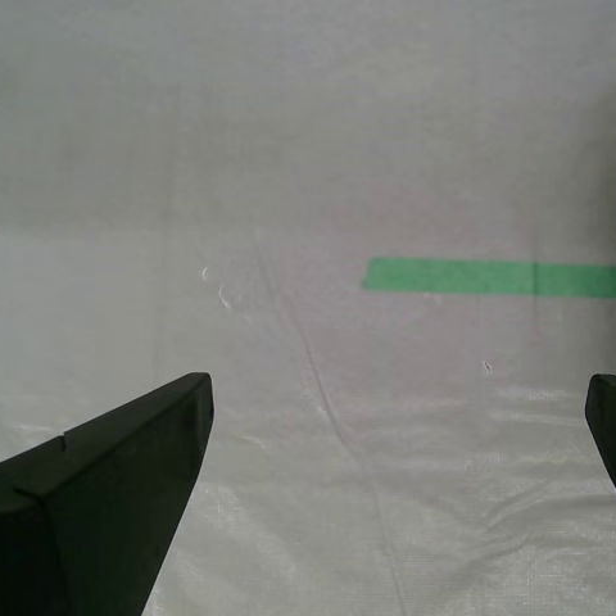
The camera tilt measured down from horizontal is 82 degrees.
